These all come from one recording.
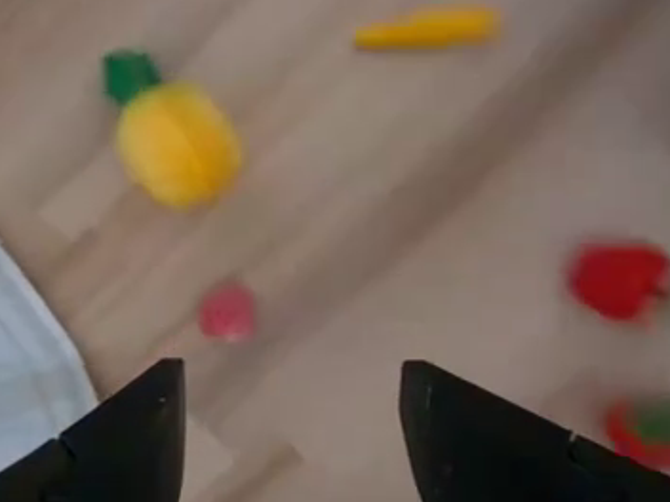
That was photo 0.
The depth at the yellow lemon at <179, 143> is 25.6 centimetres.
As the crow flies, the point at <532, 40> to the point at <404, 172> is 9.0 centimetres.
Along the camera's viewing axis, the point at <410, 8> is 31.6 centimetres out.
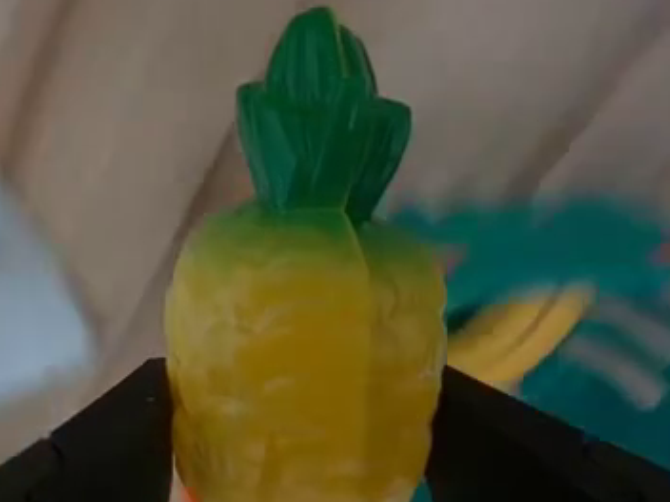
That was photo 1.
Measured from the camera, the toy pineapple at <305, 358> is 8.1 centimetres away.
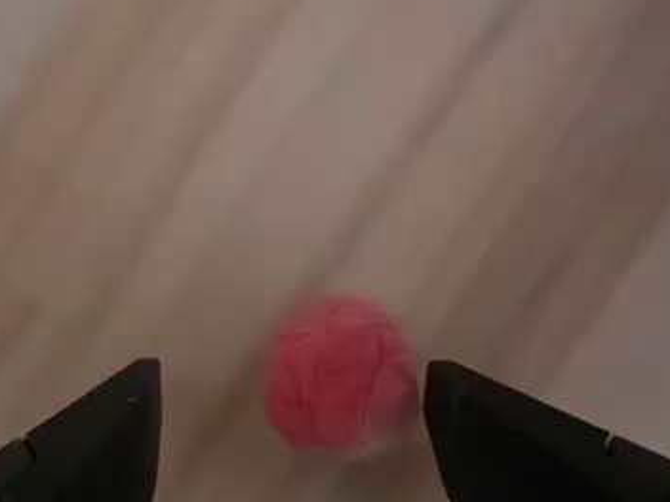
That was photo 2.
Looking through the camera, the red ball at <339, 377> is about 10.3 centimetres away.
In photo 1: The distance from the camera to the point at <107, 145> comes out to 25.0 centimetres.
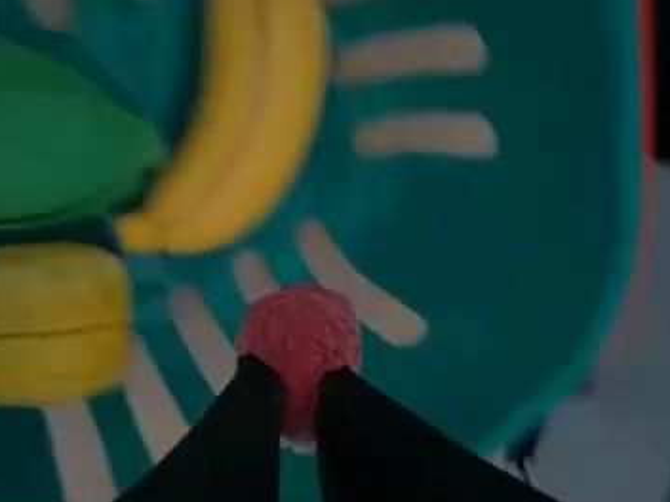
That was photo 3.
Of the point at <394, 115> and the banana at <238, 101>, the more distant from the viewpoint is the point at <394, 115>.
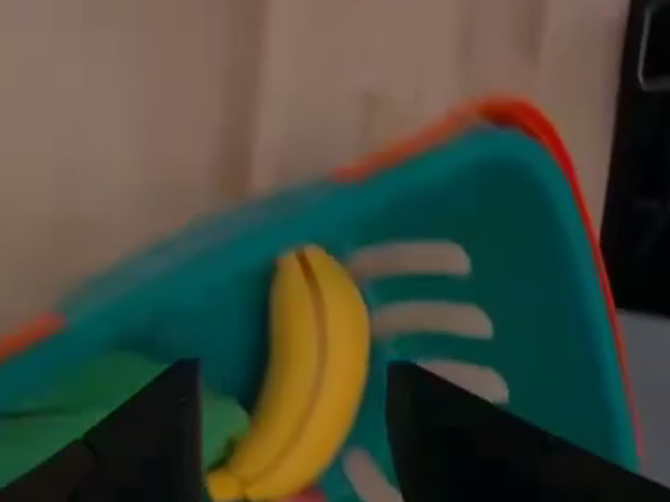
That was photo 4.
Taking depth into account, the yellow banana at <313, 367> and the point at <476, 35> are 17.1 centimetres apart.
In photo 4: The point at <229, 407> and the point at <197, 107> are 10.9 centimetres apart.
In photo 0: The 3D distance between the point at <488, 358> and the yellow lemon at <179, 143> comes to 19.3 centimetres.
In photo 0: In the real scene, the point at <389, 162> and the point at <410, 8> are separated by 7.5 centimetres, point to point.
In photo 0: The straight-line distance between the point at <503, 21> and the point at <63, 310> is 26.1 centimetres.
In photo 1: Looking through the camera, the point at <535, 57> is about 27.9 centimetres away.
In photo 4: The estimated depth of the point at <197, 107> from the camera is 22.4 centimetres.
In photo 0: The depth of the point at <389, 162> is 31.8 centimetres.
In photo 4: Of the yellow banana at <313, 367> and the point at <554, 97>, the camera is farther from the point at <554, 97>.
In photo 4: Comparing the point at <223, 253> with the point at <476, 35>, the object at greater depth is the point at <476, 35>.
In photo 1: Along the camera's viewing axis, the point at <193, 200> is 27.0 centimetres out.
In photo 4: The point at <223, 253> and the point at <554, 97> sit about 23.7 centimetres from each other.
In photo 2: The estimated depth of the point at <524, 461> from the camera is 7.9 centimetres.
